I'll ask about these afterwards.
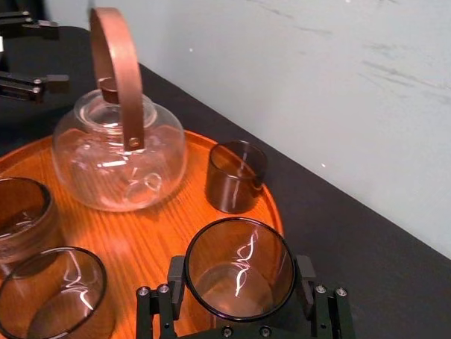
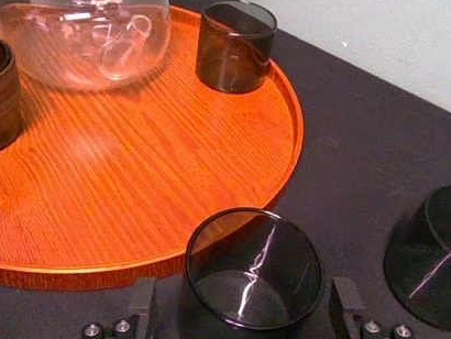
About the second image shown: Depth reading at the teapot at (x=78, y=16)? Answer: 31.4 cm, roughly.
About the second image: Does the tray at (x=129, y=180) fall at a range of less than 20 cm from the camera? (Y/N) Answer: N
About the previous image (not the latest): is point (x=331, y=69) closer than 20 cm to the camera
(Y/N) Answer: N
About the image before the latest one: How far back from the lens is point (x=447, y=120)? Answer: It's about 29.3 cm away.
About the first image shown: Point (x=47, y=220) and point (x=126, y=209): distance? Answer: Best guess: 7.8 cm.
